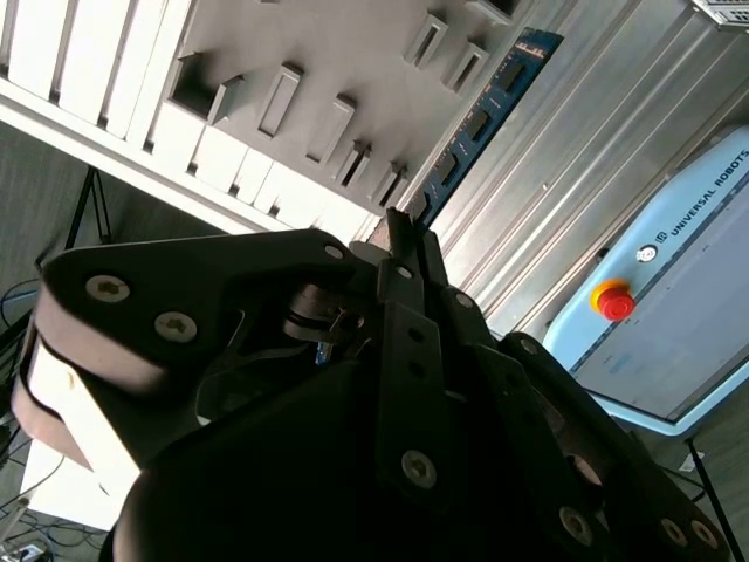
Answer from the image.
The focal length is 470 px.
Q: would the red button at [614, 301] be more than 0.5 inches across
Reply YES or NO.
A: YES
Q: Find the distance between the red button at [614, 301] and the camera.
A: Approximately 16 inches
